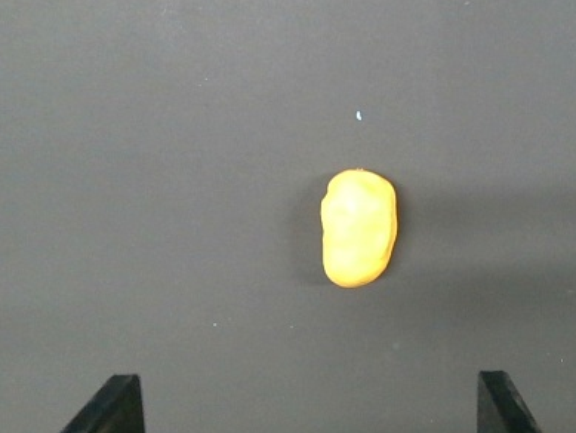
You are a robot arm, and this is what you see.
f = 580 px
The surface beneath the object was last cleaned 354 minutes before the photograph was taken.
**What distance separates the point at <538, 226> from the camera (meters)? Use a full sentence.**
The camera sees the point at <538, 226> at a depth of 0.46 metres.

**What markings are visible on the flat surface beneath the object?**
The surface is mostly plain, with a few small, pale specks scattered across it.

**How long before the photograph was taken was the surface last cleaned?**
The surface was last cleaned 354 minutes before the photograph was taken.

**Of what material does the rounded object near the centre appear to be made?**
Possibly plastic or modelling clay

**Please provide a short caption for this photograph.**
A solitary yellow lump on grey

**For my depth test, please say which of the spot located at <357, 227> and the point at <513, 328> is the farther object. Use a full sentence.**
As for the spot located at <357, 227> and the point at <513, 328>, the farther away is the point at <513, 328>.

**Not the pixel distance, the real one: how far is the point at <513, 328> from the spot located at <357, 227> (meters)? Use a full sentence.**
The direct distance between the point at <513, 328> and the spot located at <357, 227> works out to 0.18 metres.

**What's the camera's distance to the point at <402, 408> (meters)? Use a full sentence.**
In camera coordinates, the point at <402, 408> has a depth of 0.52 metres.

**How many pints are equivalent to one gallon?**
Eight pints

